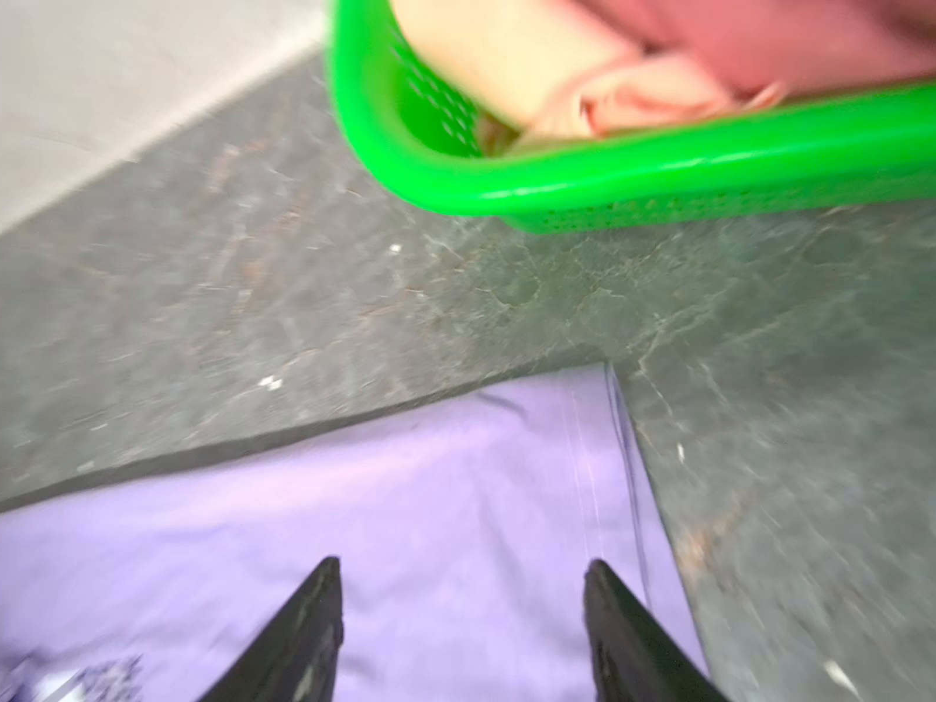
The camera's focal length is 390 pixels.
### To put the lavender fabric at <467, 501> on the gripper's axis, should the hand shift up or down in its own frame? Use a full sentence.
To aim directly at the lavender fabric at <467, 501>, the end effector must shift, in its own frame, down.

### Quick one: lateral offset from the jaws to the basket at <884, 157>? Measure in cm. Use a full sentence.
Centering the tool tip on the basket at <884, 157> calls for a sideways translation of 9.1 centimeters right.

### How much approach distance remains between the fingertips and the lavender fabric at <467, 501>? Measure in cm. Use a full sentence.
The approach depth from the fingertips to the lavender fabric at <467, 501> is about 8.0 centimeters.

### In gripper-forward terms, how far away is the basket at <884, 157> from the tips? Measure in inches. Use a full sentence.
The approach depth from the fingertips to the basket at <884, 157> is about 1.2 inches.

